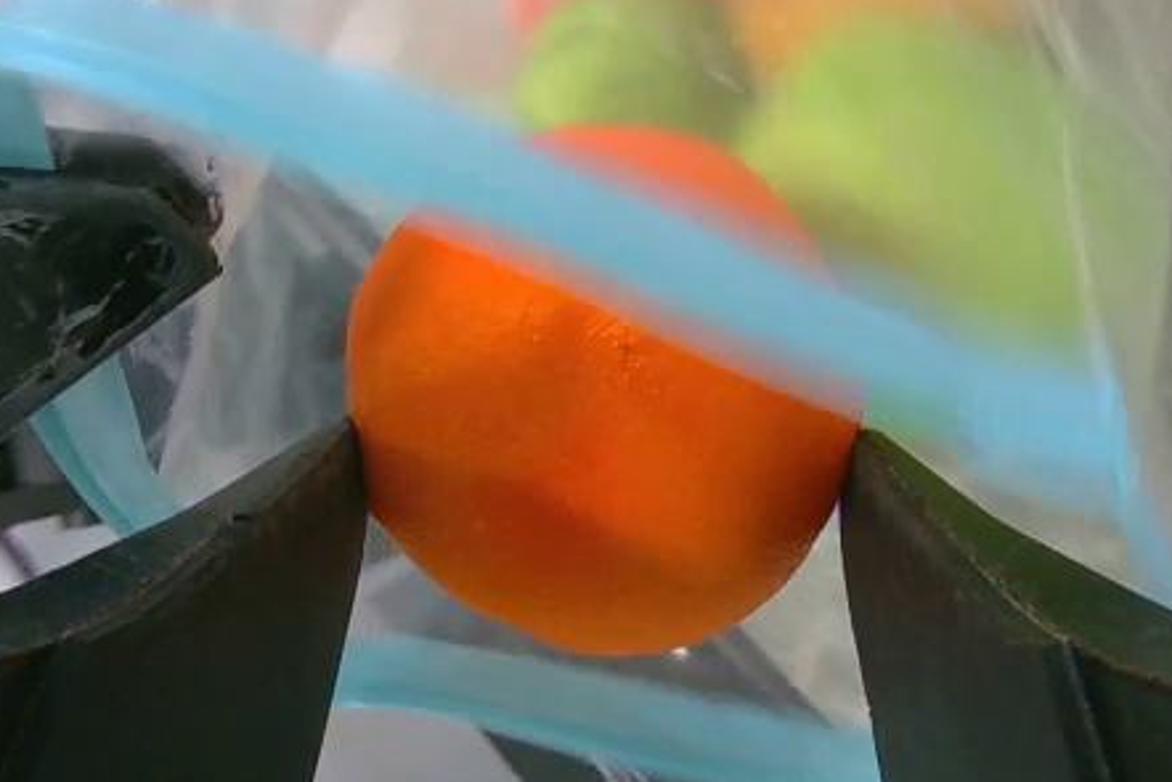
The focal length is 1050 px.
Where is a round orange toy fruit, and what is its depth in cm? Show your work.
Location: (597, 486)
Edge pixels: (347, 353), (787, 577)
Size in pixels = √((787 − 347)² + (577 − 353)²) = 494 px
Physical size ≈ 6.6 cm
Distance from the camera = focal length × physical size ÷ size in pixels = 1050 × 6.6 ÷ 494 = 14.0 cm
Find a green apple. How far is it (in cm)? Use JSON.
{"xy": [1032, 271], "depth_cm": 24.1}
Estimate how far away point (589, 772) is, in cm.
39.8
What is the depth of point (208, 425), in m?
0.42
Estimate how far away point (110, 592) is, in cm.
8.6
